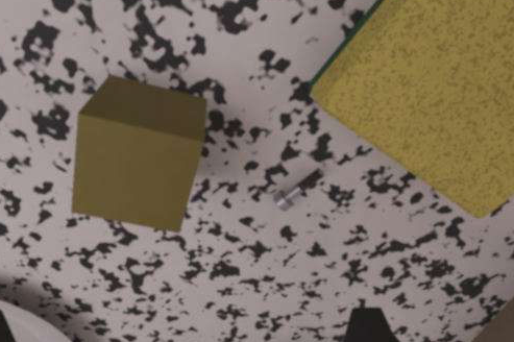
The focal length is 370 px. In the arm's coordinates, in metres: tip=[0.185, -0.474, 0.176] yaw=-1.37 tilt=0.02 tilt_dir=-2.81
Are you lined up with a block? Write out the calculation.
Block: at (138, 153)
Where the gripper would land: (198, 133)
Gap right in the picture ≈ -0.021 m
Gap up in the picture ≈ 0.014 m (measured parallel to the ground, though from here the point appears below the landing spot)
Picture right, in the arm's axes = (cos(yaw), sin(yaw)) = (cos(-1.37), sin(-1.37)) = (0.199, -0.980)
Picture up, in the arm's axes = (-sin(yaw), cos(yaw)) = (0.980, 0.199)
Move = gap right × picture right + gap up × picture up = -0.021 × (0.199, -0.980) + 0.014 × (0.980, 0.199) = (0.010, 0.023) m
New position = tip + move = (0.185, -0.474) + (0.010, 0.023) = (0.195, -0.451) m
Distance to move = √(0.010² + 0.023²) = 0.025 m
Lined up (within 0.02 m)? 0.025 ≥ 0.02, so no
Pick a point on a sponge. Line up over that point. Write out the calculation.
Sponge: at (449, 80)
Where the gripper would land: (198, 133)
Gap right in the picture ≈ 0.105 m
Gap up in the picture ≈ 0.038 m
Picture right, in the arm's axes = (cos(yaw), sin(yaw)) = (cos(-1.37), sin(-1.37)) = (0.199, -0.980)
Picture up, in the arm's axes = (-sin(yaw), cos(yaw)) = (0.980, 0.199)
Move = gap right × picture right + gap up × picture up = 0.105 × (0.199, -0.980) + 0.038 × (0.980, 0.199) = (0.058, -0.095) m
New position = tip + move = (0.185, -0.474) + (0.058, -0.095) = (0.243, -0.569) m
Distance to move = √(0.058² + (-0.095)²) = 0.111 m
Lined up to begin with (within 0.02 m)? 0.111 ≥ 0.02, so no
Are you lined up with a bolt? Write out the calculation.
Bolt: at (295, 190)
Where the gripper would land: (198, 133)
Gap right in the picture ≈ 0.053 m
Gap up in the picture ≈ -0.030 m
Picture right, in the arm's axes = (cos(yaw), sin(yaw)) = (cos(-1.37), sin(-1.37)) = (0.199, -0.980)
Picture up, in the arm's axes = (-sin(yaw), cos(yaw)) = (0.980, 0.199)
Move = gap right × picture right + gap up × picture up = 0.053 × (0.199, -0.980) + (-0.030) × (0.980, 0.199) = (-0.019, -0.058) m
New position = tip + move = (0.185, -0.474) + (-0.019, -0.058) = (0.166, -0.532) m
Distance to move = √((-0.019)² + (-0.058)²) = 0.061 m
Lined up (within 0.02 m)? 0.061 ≥ 0.02, so no
